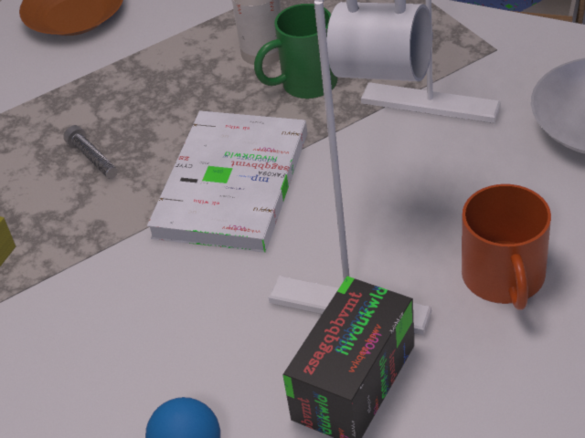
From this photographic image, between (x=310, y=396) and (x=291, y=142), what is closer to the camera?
(x=310, y=396)

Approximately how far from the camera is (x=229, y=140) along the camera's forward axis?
4.148 feet

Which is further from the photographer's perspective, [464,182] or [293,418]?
[464,182]

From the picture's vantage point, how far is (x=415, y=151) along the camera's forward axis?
4.110 feet

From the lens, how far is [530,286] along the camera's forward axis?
1078 mm

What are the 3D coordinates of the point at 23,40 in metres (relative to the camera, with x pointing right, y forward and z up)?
(-0.361, 1.482, 0.240)

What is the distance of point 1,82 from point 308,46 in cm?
41.9

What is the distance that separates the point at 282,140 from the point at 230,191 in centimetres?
9.5

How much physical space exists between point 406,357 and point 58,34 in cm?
68.2

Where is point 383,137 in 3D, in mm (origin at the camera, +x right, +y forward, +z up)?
(105, 1275, 94)

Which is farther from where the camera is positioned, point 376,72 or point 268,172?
point 268,172

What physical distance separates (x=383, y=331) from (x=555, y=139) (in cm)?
34.9

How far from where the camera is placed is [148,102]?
1360 mm

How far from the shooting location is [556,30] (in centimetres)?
138.1

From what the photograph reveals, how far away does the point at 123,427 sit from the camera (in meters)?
1.03

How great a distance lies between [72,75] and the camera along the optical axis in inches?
55.80

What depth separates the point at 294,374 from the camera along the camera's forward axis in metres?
0.96
